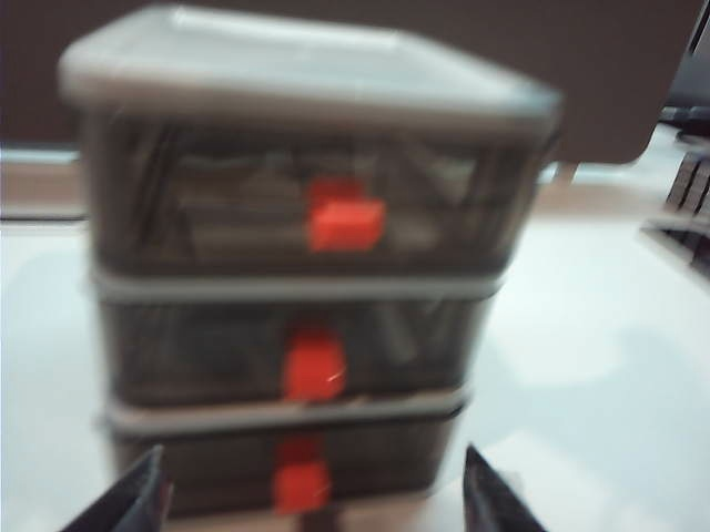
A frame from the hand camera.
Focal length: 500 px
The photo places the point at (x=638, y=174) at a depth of 28.8 inches.
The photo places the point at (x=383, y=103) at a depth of 4.9 inches.
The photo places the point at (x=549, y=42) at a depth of 20.5 inches.
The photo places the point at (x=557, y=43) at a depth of 20.6 inches.
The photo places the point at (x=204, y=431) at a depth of 6.6 inches.
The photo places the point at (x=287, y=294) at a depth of 5.8 inches.
